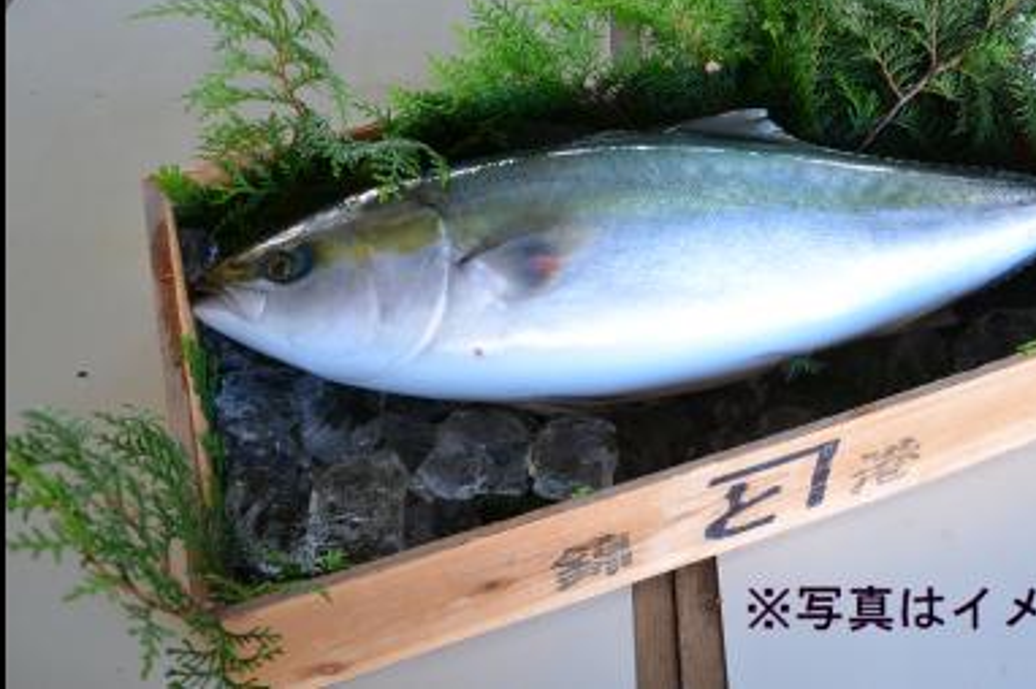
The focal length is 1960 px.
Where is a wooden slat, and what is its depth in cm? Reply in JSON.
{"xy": [169, 343], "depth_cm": 144.2}
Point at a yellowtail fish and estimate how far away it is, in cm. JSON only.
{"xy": [652, 259], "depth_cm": 142.0}
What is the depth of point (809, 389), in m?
1.484
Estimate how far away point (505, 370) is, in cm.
140.4
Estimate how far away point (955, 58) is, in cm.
154.8
